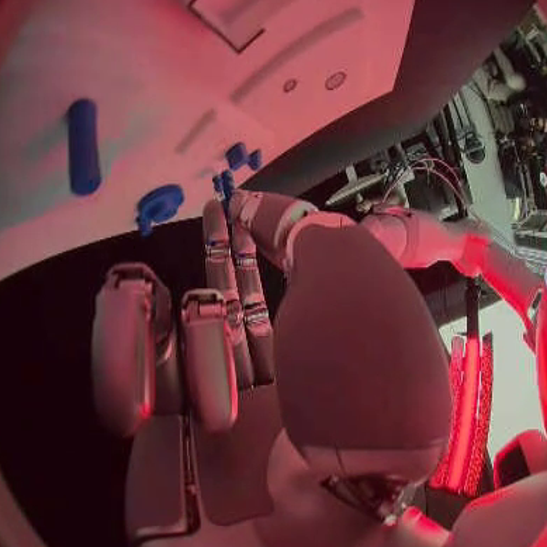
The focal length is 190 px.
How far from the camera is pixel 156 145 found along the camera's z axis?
0.13 m

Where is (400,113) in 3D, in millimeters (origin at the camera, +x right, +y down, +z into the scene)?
(246, -256, 272)

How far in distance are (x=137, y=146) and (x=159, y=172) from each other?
5.1cm

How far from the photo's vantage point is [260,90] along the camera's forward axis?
5.10 inches

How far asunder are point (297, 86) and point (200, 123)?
0.09 meters

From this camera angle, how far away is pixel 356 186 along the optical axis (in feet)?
4.54

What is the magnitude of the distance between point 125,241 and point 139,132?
0.19 m

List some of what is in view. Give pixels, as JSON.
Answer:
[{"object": "blue peg", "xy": [82, 145]}]

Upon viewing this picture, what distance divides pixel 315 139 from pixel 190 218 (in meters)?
0.27

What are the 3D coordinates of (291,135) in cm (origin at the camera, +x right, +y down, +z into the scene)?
(2.3, -15.0, 23.2)

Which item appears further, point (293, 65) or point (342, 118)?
point (342, 118)

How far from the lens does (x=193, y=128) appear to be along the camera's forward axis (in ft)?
0.45

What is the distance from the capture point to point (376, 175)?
4.317ft

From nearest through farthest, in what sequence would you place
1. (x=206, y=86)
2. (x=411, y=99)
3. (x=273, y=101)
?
(x=206, y=86)
(x=273, y=101)
(x=411, y=99)

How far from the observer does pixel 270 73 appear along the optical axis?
0.12 meters

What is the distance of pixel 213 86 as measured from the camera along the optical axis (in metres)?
0.11

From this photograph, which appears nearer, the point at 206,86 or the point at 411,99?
the point at 206,86

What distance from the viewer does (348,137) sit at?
318mm
